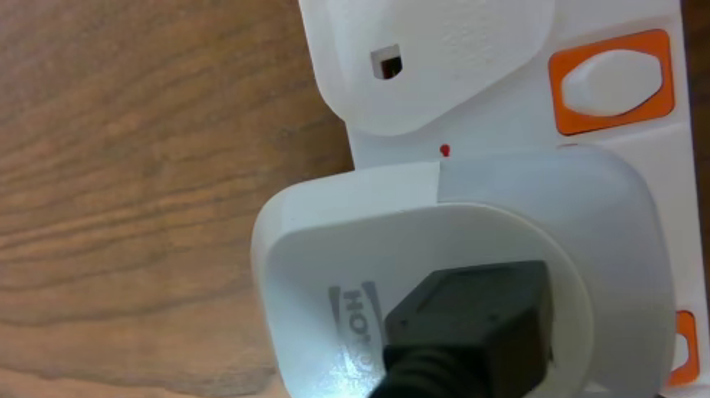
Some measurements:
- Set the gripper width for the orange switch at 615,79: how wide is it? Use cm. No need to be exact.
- about 2 cm
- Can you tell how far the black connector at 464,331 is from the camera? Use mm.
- about 42 mm
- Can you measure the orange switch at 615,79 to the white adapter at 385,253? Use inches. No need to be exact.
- about 2 in
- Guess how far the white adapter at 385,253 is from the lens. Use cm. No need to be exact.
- about 7 cm
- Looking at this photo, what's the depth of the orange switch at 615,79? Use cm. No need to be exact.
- about 8 cm
